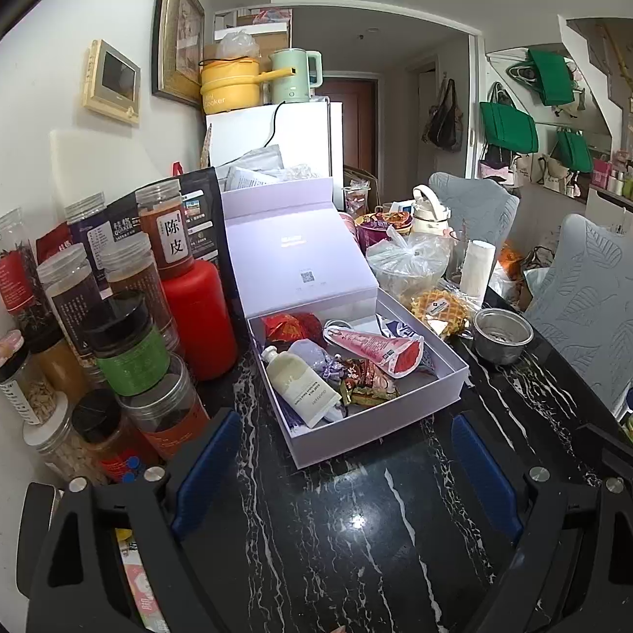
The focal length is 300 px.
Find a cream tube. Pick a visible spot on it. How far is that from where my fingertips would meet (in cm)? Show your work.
Where the fingertips would meet: at (343, 407), depth ≈ 13.1 cm
Cream tube: at (306, 392), depth ≈ 33.2 cm
Ahead = object depth - fingertip depth = 33.2 - 13.1 = 20.1 cm
Right of the fingertips ≈ -4.2 cm
Down from the fingertips ≈ 3.6 cm
Distance = √(ahead² + right² + down²) = √(20.1² + (-4.2)² + 3.6²) = 20.8 cm
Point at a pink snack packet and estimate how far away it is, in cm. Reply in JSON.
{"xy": [398, 357], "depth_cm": 36.7}
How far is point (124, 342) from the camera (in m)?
0.198
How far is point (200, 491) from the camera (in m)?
0.075
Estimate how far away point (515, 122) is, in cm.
136.8
